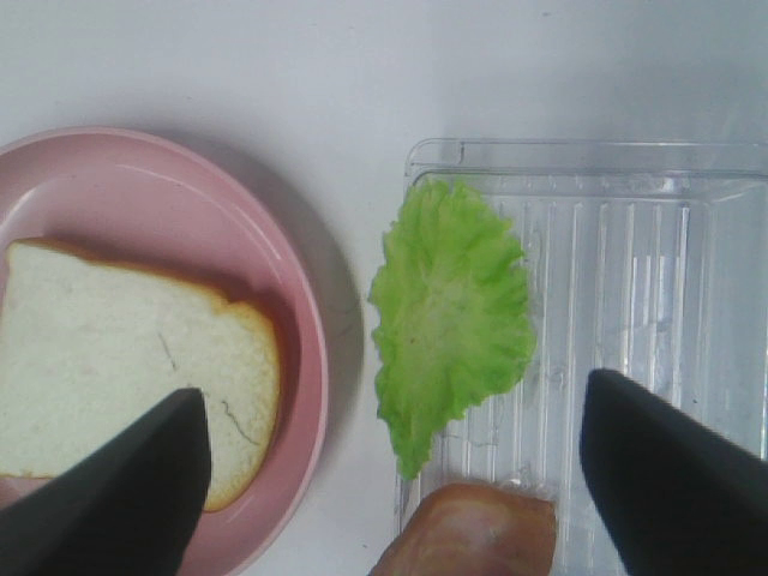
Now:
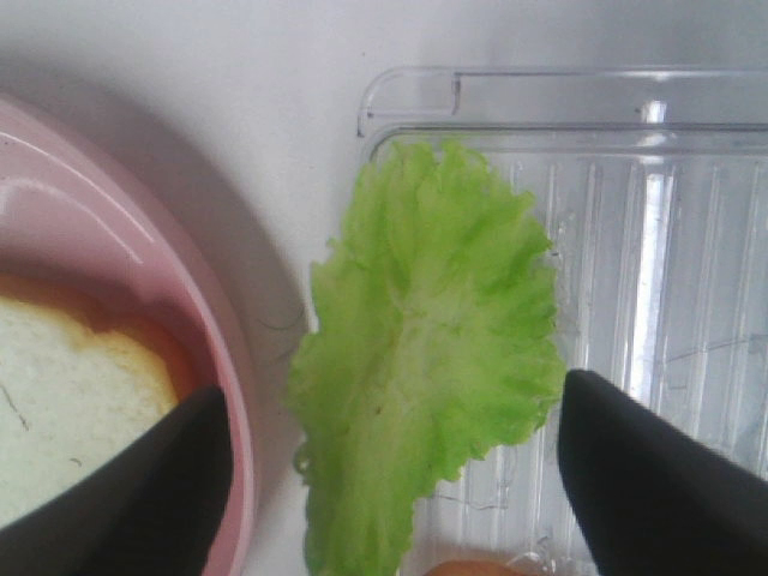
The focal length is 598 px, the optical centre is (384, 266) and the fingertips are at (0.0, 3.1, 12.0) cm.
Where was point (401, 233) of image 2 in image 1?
[428, 235]
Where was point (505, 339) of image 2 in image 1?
[494, 316]
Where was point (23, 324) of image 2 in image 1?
[183, 296]
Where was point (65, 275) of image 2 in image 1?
[205, 271]
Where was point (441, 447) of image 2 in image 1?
[450, 393]
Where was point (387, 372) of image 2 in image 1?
[415, 331]
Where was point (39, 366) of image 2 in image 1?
[189, 325]
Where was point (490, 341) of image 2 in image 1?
[483, 318]
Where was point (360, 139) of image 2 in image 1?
[406, 177]
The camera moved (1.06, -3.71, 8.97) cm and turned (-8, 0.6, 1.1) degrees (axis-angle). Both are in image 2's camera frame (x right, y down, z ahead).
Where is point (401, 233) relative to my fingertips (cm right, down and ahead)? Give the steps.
In image 1: (428, 235)
Lens distortion: small
Without the rotation = (428, 235) rotated by (8, -0.6, -1.1) degrees = (421, 149)
Shift in y = 149 - 233 = -84 px
Pixels from centre = 149 - 266 = -117 px
Depth = (focal length * move down - pixels from centre * move ahead) / shift = (598 * (-3.71) - (-117) * 8.97) / (-84) = (-2218.58 - (-1049.49)) / (-84) = -1169.09 / (-84) = 13.9 cm
Right of the camera = (x - centre x) * depth / focal length = (401 - 384) * 13.9 / 598 = 0.4 cm
Down from the camera = (y - centre y) * depth / focal length = (233 - 266) * 13.9 / 598 = -0.8 cm
Offset = (right, down, depth) - fingertips = (0.4, -0.8, 13.9) - (0.0, 3.1, 12.0) = (0.4, -3.9, 1.9) cm
Between the fingers? no
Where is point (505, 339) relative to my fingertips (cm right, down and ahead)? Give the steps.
In image 1: (494, 316)
Lens distortion: small
Without the rotation = (494, 316) rotated by (8, -0.6, -1.1) degrees = (487, 230)
Shift in y = 230 - 339 = -109 px
Pixels from centre = 230 - 266 = -36 px
Depth = (focal length * move down - pixels from centre * move ahead) / shift = (598 * (-3.71) - (-36) * 8.97) / (-109) = (-2218.58 - (-322.92)) / (-109) = -1895.66 / (-109) = 17.4 cm
Right of the camera = (x - centre x) * depth / focal length = (505 - 384) * 17.4 / 598 = 3.5 cm
Down from the camera = (y - centre y) * depth / focal length = (339 - 266) * 17.4 / 598 = 2.1 cm
Offset = (right, down, depth) - fingertips = (3.5, 2.1, 17.4) - (0.0, 3.1, 12.0) = (3.5, -1.0, 5.4) cm
Between the fingers? no
